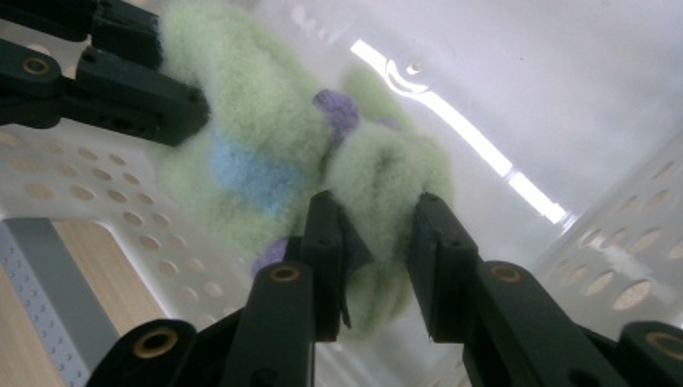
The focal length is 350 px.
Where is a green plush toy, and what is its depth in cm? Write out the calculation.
Position in the image: (287, 144)
Endpoints: (164, 59), (407, 242)
Size in pixels = √((407 − 164)² + (242 − 59)²) = 304 px
Real size ≈ 8.4 cm
Distance = focal length × real size ÷ size in pixels = 350 × 8.4 ÷ 304 = 9.7 cm
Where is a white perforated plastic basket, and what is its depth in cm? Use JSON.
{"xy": [538, 84], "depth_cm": 15.1}
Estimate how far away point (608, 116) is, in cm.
14.2
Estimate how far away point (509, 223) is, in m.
0.148
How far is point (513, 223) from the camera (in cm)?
14.8
